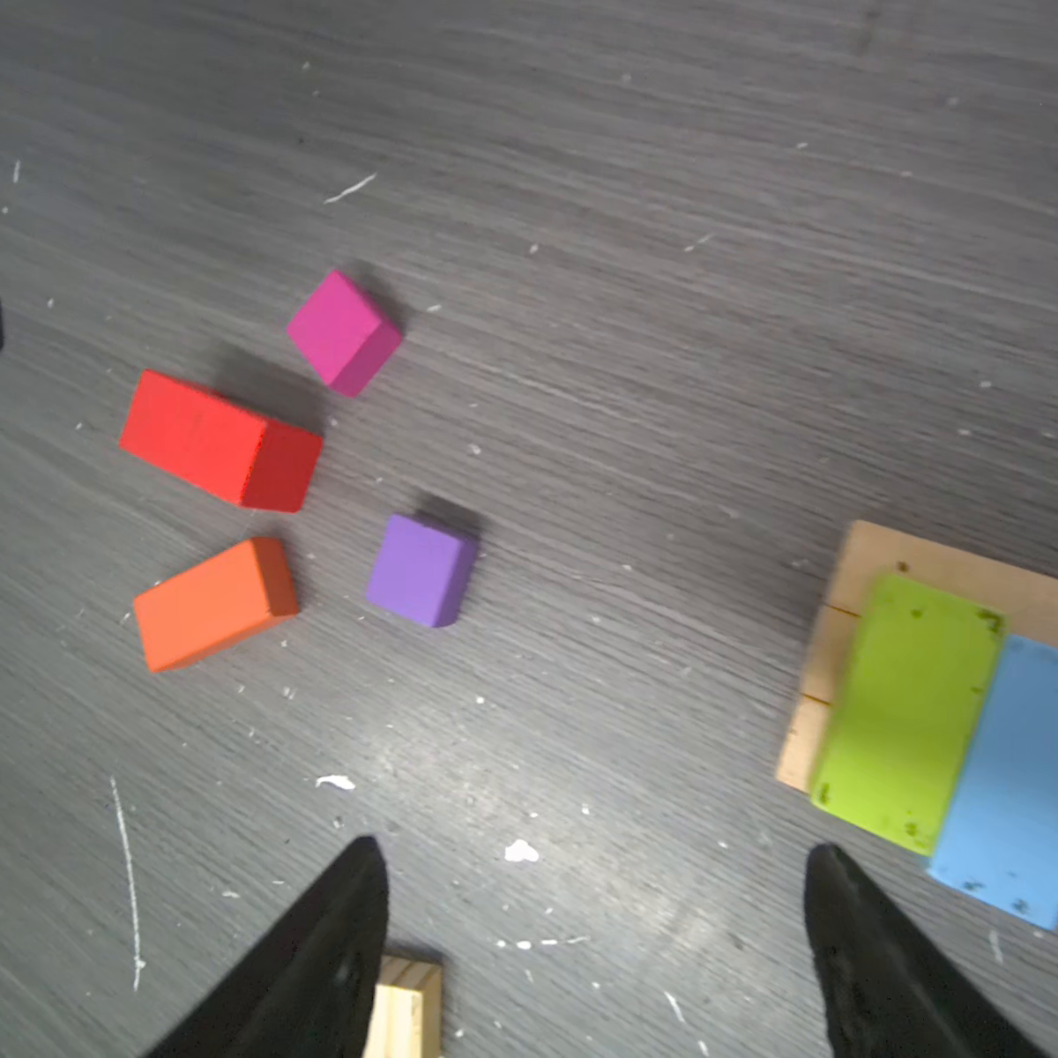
Which wording, farther from or closer to, turns 'the light blue rectangular block at pixel (1057, 707) is ___ the lens than the orange block at pixel (222, 600)' into a correct statement?
(A) closer to (B) farther from

A

If the orange block at pixel (222, 600) rolls and bumps the lime green rectangular block at pixel (927, 641), does the lime green rectangular block at pixel (927, 641) get pushed left or right as the camera sees it?
(A) right (B) left

A

Would pushing the lime green rectangular block at pixel (927, 641) to the left, as seen from the camera, move it toward the orange block at pixel (222, 600)?
(A) no (B) yes

B

In a camera frame with z pointing forward, is the z-offset from the orange block at pixel (222, 600) to the lime green rectangular block at pixel (927, 641) positive or negative?
(A) positive (B) negative

B

After rotating this photo by 180 degrees, is the light blue rectangular block at pixel (1057, 707) to the left or right of the red block at pixel (246, 457)?
(A) left (B) right

A

To retreat from the light blue rectangular block at pixel (1057, 707), should a gripper at the image's centre head left or right in the picture?
(A) right (B) left

B

